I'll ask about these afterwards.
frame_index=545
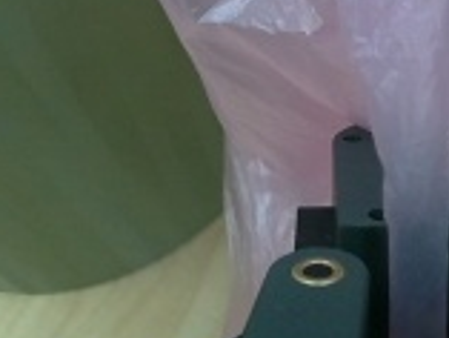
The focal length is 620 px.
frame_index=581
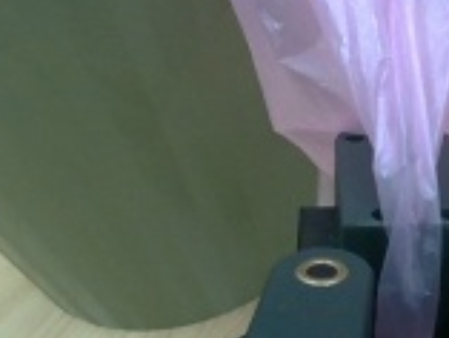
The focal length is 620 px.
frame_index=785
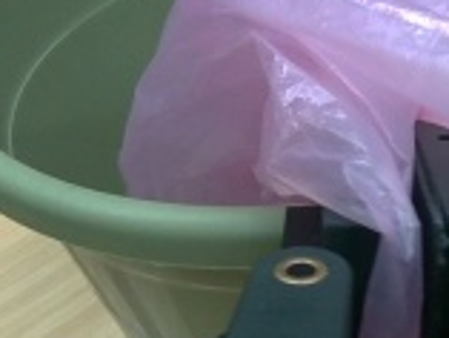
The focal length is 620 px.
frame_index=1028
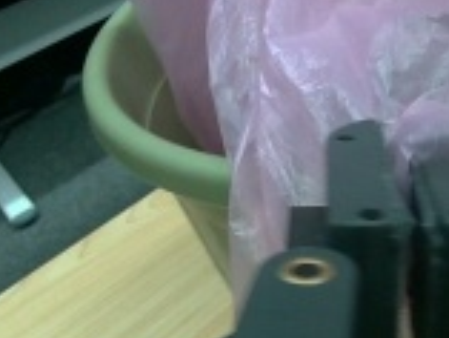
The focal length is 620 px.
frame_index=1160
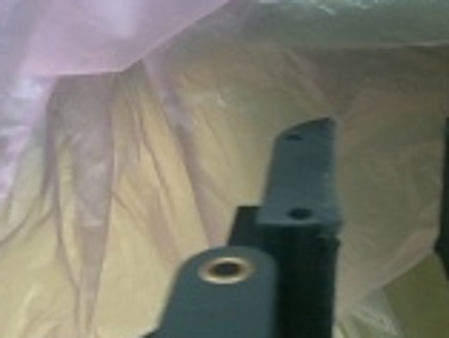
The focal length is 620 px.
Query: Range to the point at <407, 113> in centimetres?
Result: 11
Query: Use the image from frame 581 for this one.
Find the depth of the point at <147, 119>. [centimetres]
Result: 19
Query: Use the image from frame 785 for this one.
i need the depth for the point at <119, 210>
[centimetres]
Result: 13
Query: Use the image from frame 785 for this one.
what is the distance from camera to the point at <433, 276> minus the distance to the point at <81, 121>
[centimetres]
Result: -18
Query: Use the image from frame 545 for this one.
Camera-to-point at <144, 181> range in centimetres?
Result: 21
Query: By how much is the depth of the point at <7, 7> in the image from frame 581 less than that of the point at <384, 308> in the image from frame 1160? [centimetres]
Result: 3
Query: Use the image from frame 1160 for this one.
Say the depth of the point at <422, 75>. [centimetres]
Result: 10
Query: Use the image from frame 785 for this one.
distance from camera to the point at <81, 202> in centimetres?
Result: 13
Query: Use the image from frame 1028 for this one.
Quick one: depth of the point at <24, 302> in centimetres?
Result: 44
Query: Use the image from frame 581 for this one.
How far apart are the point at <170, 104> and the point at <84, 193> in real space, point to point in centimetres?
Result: 4
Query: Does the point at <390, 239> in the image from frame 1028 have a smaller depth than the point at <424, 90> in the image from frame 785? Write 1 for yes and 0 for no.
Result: 1
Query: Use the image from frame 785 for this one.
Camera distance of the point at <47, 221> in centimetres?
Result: 14
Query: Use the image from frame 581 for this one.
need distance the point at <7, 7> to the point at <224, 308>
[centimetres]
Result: 15
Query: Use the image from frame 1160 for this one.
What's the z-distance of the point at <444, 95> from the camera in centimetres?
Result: 10
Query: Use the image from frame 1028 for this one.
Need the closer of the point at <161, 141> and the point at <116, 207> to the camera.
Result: point at <161, 141>
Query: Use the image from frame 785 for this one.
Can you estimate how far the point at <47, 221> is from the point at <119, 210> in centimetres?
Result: 2
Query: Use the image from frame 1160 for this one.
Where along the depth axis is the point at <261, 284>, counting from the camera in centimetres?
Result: 7
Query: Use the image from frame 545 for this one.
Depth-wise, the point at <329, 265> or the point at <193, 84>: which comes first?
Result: point at <329, 265>
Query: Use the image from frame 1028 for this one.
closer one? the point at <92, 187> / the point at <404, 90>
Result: point at <404, 90>
